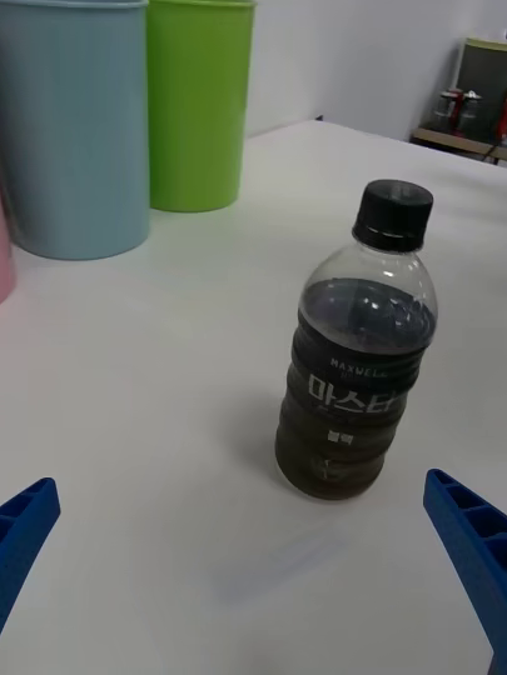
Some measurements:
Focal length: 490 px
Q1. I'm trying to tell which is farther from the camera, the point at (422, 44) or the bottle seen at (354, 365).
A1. That would be the point at (422, 44).

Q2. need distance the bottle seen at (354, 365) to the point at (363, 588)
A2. Just about 0.121m.

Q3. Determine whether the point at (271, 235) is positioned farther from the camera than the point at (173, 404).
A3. yep

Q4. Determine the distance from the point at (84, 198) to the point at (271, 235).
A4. approx 0.218m

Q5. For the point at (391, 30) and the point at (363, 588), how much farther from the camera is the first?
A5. Estimated 0.868m.

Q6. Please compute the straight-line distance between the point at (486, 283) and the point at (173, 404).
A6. About 0.372m apart.

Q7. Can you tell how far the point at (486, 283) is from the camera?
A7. Depth: 0.532m.

